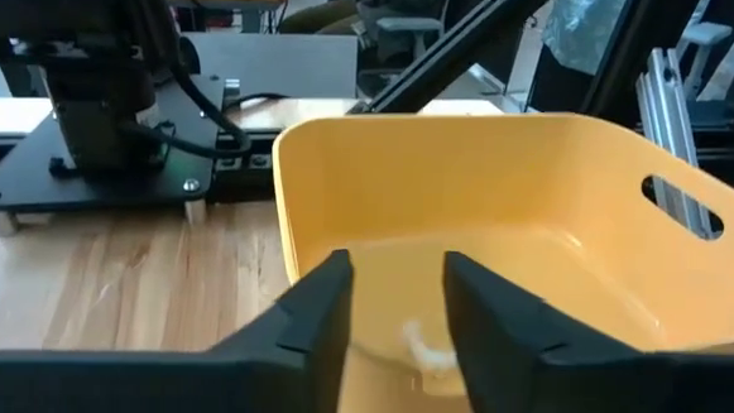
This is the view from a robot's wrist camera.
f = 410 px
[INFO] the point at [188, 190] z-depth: 24.8 centimetres
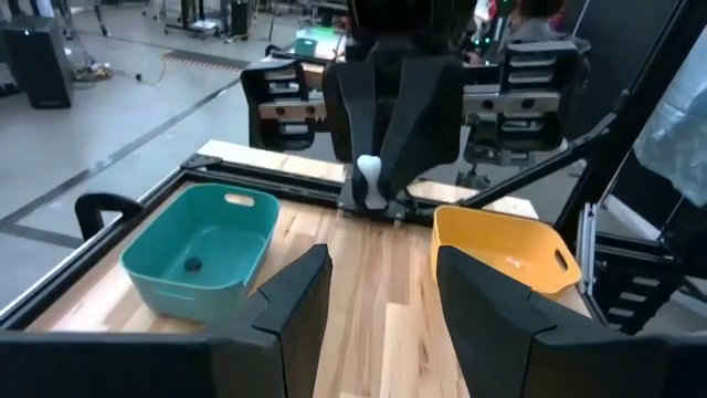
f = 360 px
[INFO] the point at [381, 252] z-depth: 61.0 centimetres
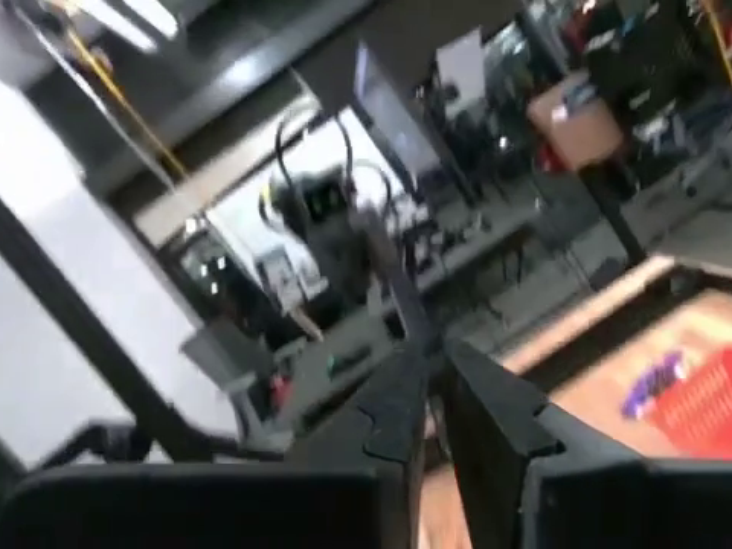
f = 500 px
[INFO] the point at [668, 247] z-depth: 273.7 centimetres
